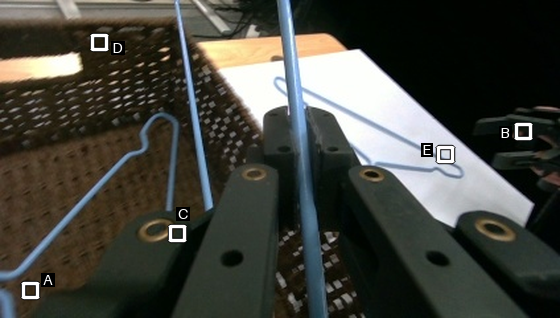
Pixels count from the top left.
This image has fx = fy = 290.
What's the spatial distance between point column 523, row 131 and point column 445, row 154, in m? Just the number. 0.169
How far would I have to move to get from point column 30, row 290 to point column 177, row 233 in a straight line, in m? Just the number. 0.234
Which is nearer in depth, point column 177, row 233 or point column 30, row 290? point column 177, row 233
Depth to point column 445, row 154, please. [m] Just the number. 0.566
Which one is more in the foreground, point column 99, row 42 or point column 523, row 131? point column 99, row 42
